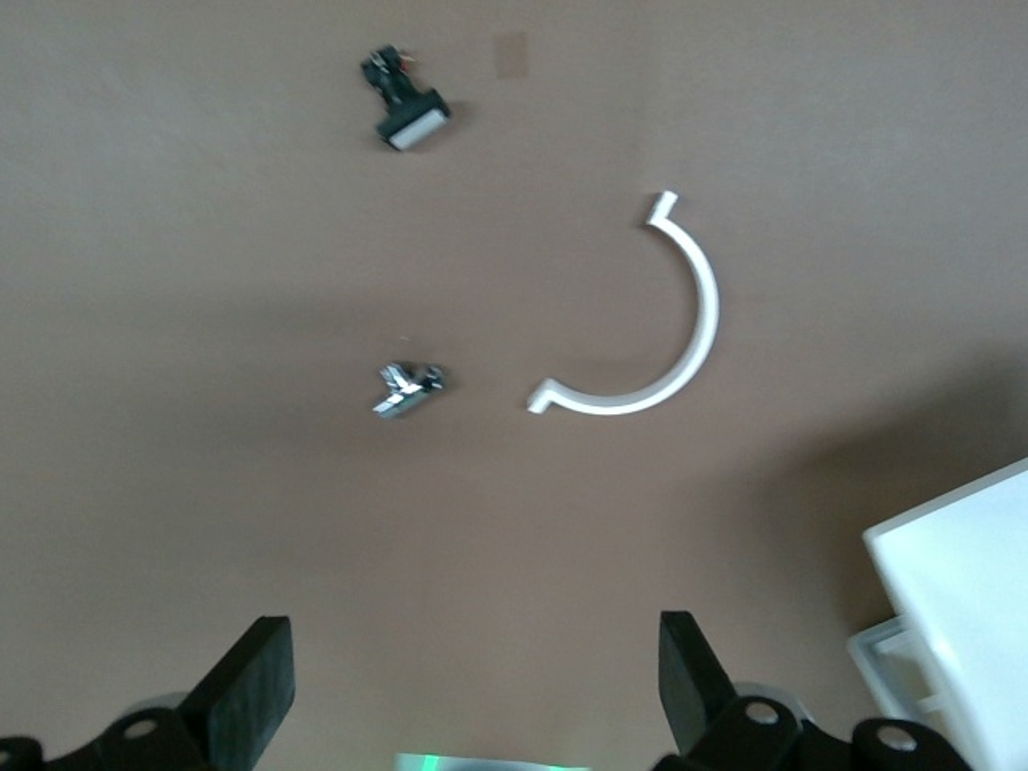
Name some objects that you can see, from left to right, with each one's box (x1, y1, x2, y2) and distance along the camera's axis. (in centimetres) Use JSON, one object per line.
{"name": "black clamp", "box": [361, 45, 451, 151], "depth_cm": 42.8}
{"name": "white curved plastic part", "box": [528, 191, 720, 416], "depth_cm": 49.3}

